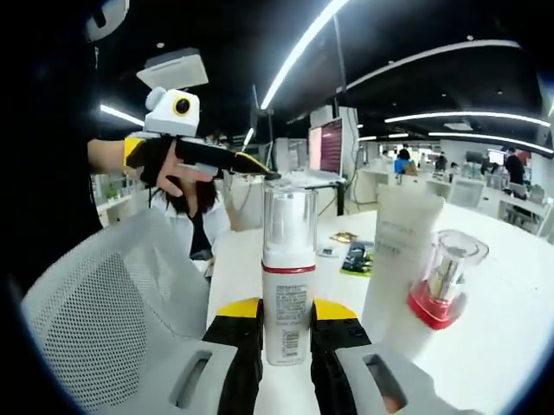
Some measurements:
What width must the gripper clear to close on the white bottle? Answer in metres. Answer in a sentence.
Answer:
My estimate is 0.026 m.
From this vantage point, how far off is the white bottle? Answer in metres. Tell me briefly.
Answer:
0.085 m or so.
